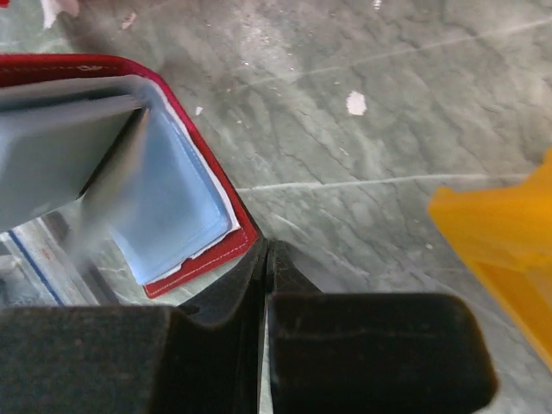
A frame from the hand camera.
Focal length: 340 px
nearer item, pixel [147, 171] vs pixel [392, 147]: Pixel [392, 147].
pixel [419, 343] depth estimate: 3 cm.
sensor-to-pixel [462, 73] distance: 9 cm.
